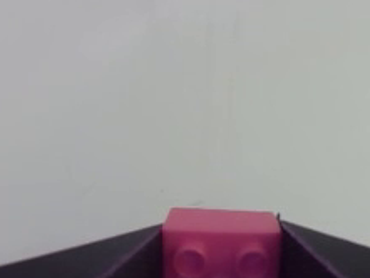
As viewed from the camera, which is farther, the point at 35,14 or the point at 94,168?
the point at 35,14

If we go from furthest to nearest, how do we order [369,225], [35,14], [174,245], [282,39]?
[35,14] → [282,39] → [369,225] → [174,245]

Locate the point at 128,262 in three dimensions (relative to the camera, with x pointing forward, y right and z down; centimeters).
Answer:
(7.1, -1.1, 2.4)

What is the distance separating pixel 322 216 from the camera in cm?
21.2

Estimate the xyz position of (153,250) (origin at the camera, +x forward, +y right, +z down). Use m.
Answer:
(0.087, -0.008, 0.026)

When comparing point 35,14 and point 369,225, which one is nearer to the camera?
point 369,225

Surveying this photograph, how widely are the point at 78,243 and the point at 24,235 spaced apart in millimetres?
38

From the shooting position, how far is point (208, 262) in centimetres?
9.3

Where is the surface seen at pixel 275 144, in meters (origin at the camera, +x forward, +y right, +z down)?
(0.223, 0.054, 0.004)

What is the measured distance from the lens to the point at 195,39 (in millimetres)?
242

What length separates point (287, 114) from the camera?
22.6 centimetres

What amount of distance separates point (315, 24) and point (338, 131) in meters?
0.08

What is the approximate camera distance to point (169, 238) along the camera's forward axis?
95 millimetres

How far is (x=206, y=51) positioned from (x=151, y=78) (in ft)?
0.13

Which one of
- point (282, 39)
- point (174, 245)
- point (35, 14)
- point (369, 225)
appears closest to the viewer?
point (174, 245)

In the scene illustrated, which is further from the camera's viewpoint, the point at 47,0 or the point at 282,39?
the point at 47,0

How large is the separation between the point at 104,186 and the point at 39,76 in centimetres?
9.1

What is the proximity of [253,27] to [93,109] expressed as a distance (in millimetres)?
118

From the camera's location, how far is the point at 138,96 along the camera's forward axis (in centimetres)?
23.7

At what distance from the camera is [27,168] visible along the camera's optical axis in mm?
234

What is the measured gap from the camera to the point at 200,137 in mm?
228

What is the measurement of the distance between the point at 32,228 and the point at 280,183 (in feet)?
0.52

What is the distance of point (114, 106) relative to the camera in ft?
0.78
